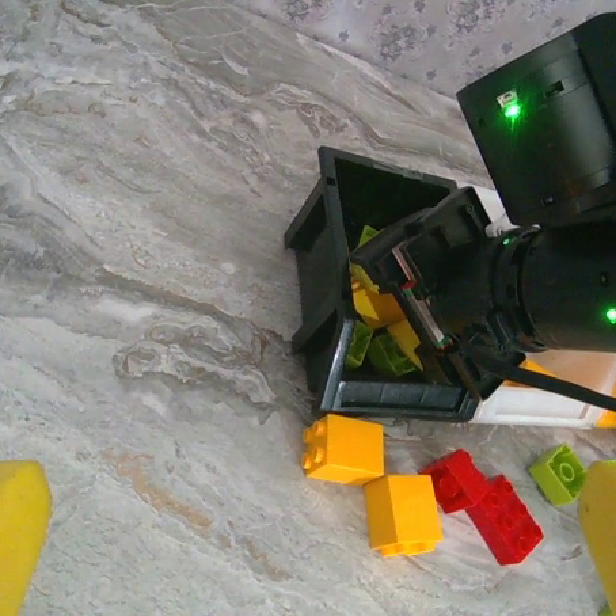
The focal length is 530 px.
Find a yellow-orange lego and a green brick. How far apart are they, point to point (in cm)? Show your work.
Yellow-orange lego: at (343, 453), depth ≈ 31.5 cm
Green brick: at (558, 472), depth ≈ 38.9 cm
Gap in the image plane ≈ 16.8 cm
Depth gap = 38.9 - 31.5 = 7.4 cm
Straight-line distance = √(gap in the image plane² + depth gap²) = √(16.8² + 7.4²) = 18.4 cm
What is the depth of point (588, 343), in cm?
21.1
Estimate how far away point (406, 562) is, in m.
0.33
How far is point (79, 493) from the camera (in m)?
0.28
